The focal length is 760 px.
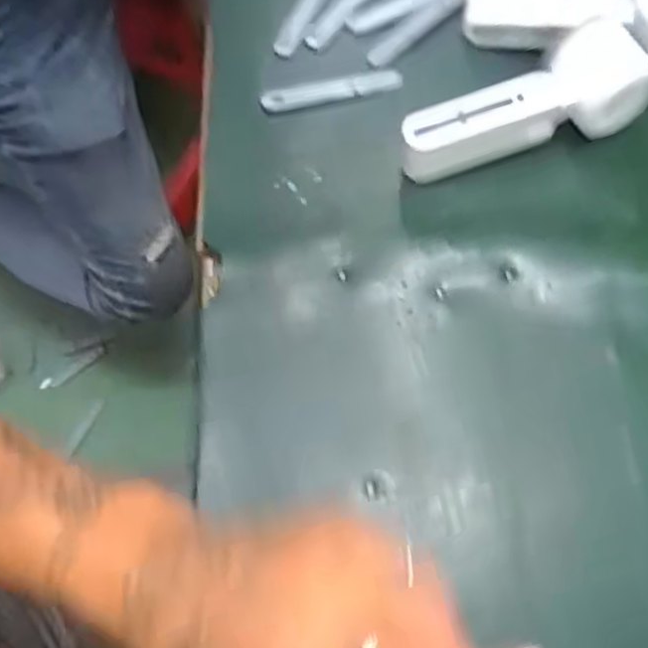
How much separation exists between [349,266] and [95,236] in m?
0.56

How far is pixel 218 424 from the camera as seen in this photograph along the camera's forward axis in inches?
17.25

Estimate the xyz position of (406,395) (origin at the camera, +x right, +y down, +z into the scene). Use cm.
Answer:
(5.0, 4.2, 44.6)

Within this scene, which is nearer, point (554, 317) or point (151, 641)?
point (151, 641)

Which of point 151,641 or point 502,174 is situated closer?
point 151,641

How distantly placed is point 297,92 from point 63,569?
336 millimetres

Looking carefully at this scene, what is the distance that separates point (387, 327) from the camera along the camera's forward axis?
44.8cm

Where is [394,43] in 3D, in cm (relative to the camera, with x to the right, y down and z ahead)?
(5.0, -19.5, 53.3)

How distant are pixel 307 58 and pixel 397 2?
79 mm

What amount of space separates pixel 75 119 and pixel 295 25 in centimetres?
39.9

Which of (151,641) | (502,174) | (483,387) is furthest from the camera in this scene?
(502,174)

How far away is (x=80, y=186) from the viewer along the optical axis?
90.0 cm

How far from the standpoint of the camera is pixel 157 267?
96.8 cm

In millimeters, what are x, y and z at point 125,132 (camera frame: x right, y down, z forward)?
(-214, -209, 871)

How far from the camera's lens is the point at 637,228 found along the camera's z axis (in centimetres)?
47.2

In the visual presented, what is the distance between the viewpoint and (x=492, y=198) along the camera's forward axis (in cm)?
48.6

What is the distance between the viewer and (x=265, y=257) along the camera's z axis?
0.47 meters

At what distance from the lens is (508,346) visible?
44.5 centimetres

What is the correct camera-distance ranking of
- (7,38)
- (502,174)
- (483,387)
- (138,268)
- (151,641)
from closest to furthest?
1. (151,641)
2. (483,387)
3. (502,174)
4. (7,38)
5. (138,268)

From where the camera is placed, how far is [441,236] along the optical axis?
47.9 cm

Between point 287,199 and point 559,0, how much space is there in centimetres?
23.1

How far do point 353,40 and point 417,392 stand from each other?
0.26 metres

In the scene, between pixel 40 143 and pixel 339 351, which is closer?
pixel 339 351
